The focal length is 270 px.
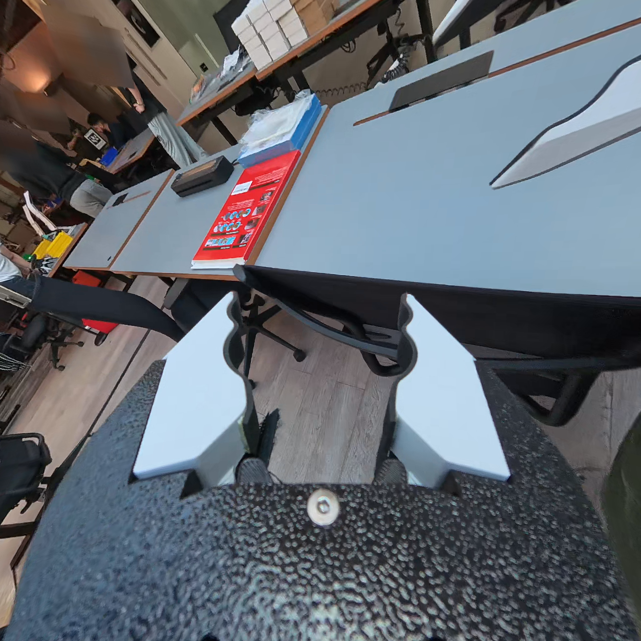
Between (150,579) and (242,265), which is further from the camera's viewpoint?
(242,265)

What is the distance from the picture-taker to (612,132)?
103mm

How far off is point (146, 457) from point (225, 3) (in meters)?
6.055

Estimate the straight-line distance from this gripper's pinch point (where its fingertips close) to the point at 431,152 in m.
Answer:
0.673

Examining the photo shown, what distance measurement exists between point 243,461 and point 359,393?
1309 mm

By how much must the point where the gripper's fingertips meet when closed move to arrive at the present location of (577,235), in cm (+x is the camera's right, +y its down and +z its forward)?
(38.7, -11.3, 25.4)

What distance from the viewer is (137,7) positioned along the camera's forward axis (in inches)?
180.32

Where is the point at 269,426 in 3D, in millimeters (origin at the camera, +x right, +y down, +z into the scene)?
(-281, 589, 1493)

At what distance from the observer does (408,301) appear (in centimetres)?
12.3

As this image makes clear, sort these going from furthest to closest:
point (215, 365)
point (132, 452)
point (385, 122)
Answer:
1. point (385, 122)
2. point (215, 365)
3. point (132, 452)

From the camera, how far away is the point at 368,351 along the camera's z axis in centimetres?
33.3

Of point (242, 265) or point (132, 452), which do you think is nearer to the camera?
point (132, 452)

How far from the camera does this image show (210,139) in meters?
4.680

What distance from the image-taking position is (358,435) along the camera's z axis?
48.43 inches

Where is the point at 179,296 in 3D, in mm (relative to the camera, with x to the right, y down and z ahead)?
(-533, -91, 1014)

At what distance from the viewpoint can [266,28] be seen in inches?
70.81

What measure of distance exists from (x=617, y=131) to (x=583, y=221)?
42.8 cm

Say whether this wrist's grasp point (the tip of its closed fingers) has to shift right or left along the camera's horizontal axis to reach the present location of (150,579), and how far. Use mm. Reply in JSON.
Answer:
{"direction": "left", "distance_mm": 26}

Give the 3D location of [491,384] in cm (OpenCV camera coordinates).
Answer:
(5.1, 1.9, 8.0)

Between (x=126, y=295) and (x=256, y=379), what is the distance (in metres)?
0.830

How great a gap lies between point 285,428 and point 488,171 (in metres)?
1.364

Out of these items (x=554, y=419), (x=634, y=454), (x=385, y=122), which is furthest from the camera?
(x=385, y=122)

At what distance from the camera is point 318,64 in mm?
3589

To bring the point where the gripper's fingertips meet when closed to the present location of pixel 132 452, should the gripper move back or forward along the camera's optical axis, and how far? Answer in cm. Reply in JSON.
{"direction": "back", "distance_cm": 9.0}

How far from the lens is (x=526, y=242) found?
439mm

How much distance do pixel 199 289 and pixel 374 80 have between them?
9.251ft

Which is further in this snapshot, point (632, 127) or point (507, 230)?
point (507, 230)
